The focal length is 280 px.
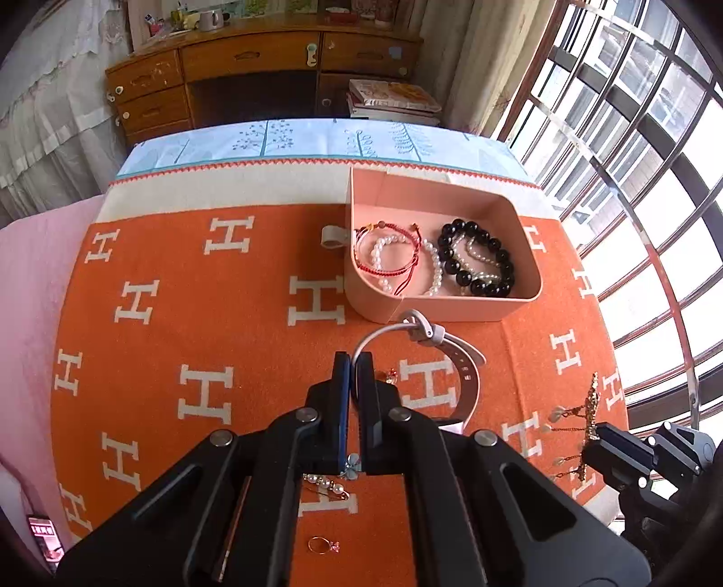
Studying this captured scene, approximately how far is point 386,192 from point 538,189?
11.66 inches

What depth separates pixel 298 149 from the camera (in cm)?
32.3

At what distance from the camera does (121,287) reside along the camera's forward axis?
0.203 m

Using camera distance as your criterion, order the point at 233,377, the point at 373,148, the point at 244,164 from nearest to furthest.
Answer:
the point at 233,377
the point at 244,164
the point at 373,148

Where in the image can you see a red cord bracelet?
(362, 258)

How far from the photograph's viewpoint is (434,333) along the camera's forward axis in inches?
4.82

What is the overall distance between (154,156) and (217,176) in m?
0.146

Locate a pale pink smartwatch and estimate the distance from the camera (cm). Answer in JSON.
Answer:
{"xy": [466, 366], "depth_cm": 13.0}

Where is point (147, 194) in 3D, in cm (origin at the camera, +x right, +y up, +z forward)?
(-25.4, 11.0, 25.9)

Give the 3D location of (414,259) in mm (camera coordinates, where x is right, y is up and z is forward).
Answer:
(53, 21, 237)

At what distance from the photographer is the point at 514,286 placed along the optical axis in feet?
0.803

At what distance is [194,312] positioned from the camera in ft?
0.674

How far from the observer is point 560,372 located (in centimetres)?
21.8

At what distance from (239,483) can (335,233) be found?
19.4 cm

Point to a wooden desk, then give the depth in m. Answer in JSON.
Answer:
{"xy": [253, 59], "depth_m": 0.660}

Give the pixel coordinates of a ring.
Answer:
(319, 544)

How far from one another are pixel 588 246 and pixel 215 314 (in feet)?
2.445

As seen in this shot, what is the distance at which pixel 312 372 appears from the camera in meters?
0.198

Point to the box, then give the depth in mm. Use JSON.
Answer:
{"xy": [452, 307], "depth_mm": 203}

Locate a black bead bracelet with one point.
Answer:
(479,258)

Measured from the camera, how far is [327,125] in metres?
0.362

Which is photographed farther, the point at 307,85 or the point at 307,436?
the point at 307,85
